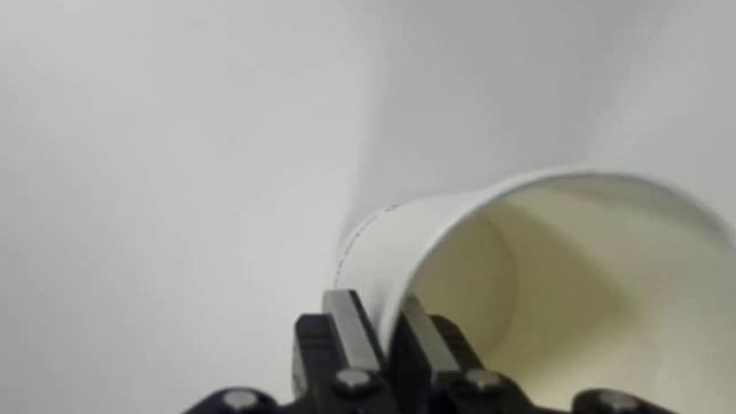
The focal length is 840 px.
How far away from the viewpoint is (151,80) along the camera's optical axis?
0.245 meters

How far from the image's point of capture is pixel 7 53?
23.7 centimetres

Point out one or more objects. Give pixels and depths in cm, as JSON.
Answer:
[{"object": "upright cup", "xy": [594, 296], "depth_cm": 21.4}]

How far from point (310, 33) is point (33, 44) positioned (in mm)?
82

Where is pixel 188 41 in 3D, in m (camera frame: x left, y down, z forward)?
(0.053, -0.049, 0.247)

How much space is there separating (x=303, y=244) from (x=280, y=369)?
1.53 inches

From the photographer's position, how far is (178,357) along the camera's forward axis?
0.808ft

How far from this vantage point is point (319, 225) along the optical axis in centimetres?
25.4

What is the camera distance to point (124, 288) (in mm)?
243

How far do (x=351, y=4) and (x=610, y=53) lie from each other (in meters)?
0.079

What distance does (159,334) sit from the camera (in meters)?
0.245

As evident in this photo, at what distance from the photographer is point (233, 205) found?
0.818 feet

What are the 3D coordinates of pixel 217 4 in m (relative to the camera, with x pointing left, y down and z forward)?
(0.045, -0.060, 0.248)

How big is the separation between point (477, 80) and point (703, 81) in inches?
2.70

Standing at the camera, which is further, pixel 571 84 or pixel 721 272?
pixel 571 84

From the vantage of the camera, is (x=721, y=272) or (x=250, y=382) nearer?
(x=721, y=272)

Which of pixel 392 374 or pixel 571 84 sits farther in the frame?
pixel 571 84

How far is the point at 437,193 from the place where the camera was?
0.853 feet
